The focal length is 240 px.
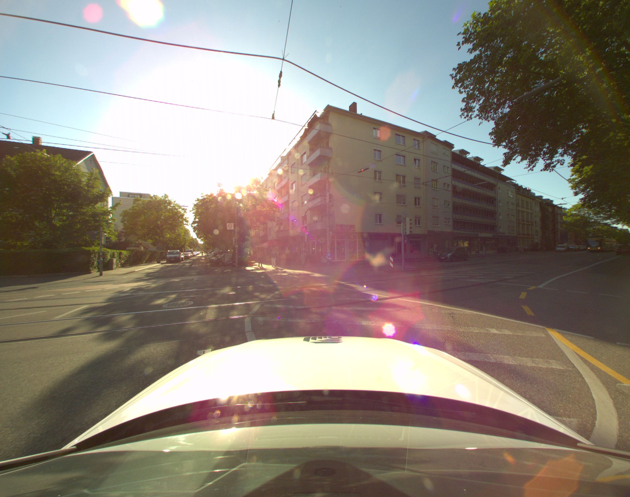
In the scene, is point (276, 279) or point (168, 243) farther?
point (168, 243)

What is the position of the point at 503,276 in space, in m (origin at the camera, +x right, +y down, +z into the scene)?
(9.57, 1.50, 12.28)

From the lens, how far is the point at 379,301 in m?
7.08

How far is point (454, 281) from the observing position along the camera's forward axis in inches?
424

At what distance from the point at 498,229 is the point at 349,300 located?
5577 centimetres

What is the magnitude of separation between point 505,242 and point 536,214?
24.6 metres

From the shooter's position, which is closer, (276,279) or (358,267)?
(276,279)

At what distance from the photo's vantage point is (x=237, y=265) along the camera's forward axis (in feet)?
72.7

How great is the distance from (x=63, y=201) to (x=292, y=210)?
23.7 m

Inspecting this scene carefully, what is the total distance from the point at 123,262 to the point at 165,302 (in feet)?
81.1

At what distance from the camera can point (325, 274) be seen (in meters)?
15.4

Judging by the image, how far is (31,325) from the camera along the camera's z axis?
5.32m

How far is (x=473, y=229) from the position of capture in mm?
42499

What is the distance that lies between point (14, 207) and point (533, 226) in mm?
93625

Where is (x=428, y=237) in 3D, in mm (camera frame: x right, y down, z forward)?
(15726, -1290, 33982)

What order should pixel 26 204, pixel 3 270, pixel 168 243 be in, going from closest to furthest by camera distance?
pixel 3 270, pixel 26 204, pixel 168 243

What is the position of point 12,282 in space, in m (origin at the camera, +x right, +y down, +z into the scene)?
(-18.99, 2.18, 14.59)

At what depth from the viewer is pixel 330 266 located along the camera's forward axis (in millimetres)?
23335

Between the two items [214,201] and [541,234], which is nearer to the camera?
[214,201]

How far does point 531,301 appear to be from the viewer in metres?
6.70

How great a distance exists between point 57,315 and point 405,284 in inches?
445

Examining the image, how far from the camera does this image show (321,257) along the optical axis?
1053 inches

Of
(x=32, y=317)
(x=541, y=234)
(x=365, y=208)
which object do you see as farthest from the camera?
(x=541, y=234)
